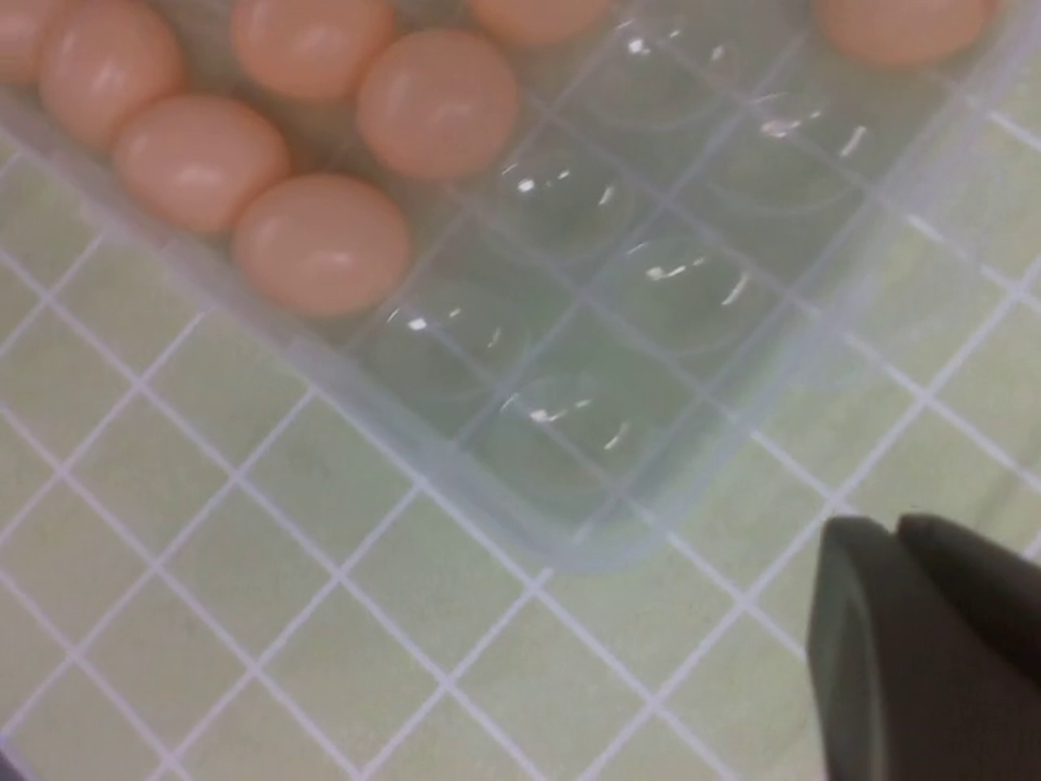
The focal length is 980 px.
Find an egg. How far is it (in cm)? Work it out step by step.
Pixel: (197, 155)
Opposite edges: (145, 207), (252, 109)
Apparent span = √((252 - 145)² + (207 - 109)²) = 145 px
Physical span ≈ 4.5 cm
Depth = focal length · physical span / apparent span = 980 · 4.5 / 145 = 30.4 cm
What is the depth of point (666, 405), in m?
0.300
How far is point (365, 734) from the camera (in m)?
0.304
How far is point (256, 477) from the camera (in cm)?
32.4
